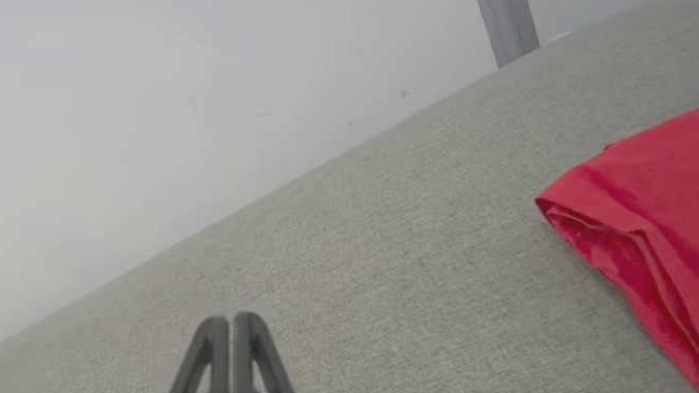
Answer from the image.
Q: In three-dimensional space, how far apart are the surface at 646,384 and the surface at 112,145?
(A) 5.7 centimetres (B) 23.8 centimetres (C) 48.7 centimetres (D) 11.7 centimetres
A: (C) 48.7 centimetres
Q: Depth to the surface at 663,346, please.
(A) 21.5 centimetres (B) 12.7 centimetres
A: (A) 21.5 centimetres
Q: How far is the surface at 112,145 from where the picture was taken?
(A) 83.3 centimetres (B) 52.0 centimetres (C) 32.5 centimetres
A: (B) 52.0 centimetres
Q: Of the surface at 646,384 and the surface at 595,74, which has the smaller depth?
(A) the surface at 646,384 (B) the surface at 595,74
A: (A) the surface at 646,384
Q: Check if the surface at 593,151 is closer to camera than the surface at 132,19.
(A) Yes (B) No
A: (A) Yes
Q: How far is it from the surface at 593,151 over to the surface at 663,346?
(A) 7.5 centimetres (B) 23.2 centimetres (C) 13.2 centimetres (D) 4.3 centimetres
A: (C) 13.2 centimetres
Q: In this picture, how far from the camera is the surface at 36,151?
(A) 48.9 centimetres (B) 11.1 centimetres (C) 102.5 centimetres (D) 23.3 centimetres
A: (A) 48.9 centimetres
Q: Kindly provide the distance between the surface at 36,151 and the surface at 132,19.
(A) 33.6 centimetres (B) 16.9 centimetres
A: (B) 16.9 centimetres
